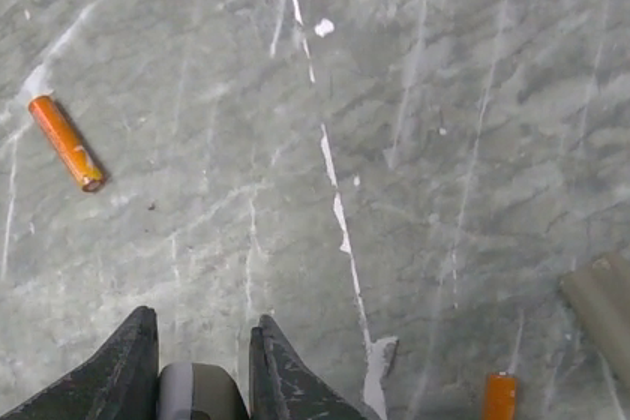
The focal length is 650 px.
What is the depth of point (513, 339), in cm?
23.4
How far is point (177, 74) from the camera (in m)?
0.26
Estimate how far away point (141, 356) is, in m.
0.12
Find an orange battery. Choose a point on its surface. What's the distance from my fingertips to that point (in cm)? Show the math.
Where the fingertips would meet: pixel (210, 326), depth ≈ 14.9 cm
Orange battery: pixel (54, 125), depth ≈ 26.0 cm
Ahead = object depth − fingertip depth = 26.0 − 14.9 = 11.1 cm
Right of the fingertips ≈ -6.7 cm
Down from the fingertips ≈ -6.8 cm
Total distance = √(ahead² + right² + down²) = √(11.1² + (-6.7)² + (-6.8)²) = 14.6 cm
